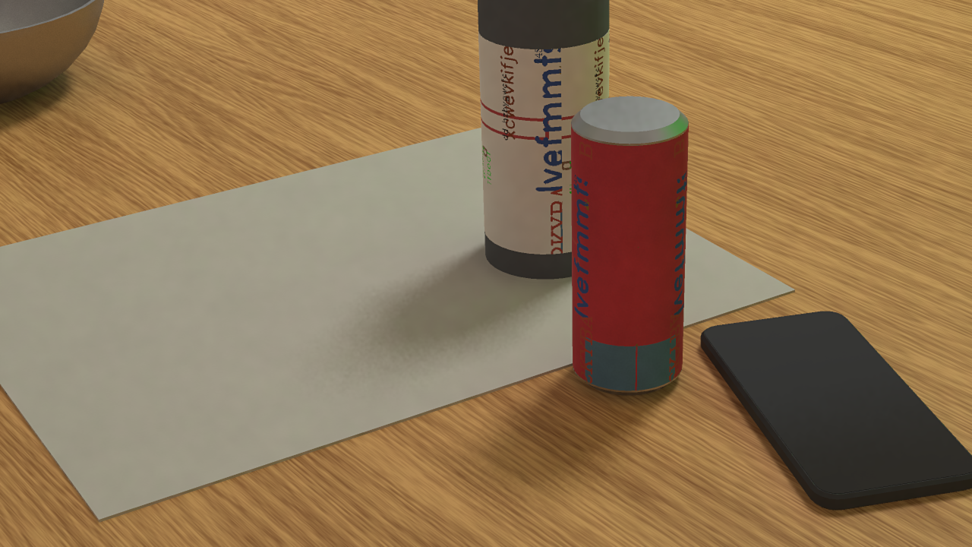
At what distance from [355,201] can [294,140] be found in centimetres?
11.6

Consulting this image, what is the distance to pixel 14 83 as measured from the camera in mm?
1166

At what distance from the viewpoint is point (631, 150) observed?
756mm

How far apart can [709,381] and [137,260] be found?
13.28 inches

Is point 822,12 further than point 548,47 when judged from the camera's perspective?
Yes

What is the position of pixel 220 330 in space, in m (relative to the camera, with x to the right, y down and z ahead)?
(-0.137, 0.029, 0.887)

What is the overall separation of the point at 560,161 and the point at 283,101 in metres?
0.349

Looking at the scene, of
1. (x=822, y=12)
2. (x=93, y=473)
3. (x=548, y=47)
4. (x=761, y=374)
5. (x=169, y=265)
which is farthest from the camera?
(x=822, y=12)

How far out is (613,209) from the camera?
2.528 ft

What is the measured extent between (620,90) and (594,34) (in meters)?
0.315

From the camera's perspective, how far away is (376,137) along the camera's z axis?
44.39 inches

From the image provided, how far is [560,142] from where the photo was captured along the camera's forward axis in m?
0.895

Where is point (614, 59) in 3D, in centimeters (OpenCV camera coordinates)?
(9.4, -15.6, 125.2)

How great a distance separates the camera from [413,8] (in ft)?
4.513

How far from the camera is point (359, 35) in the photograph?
1.319 metres

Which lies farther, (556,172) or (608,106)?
(556,172)

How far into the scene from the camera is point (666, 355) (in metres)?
0.809
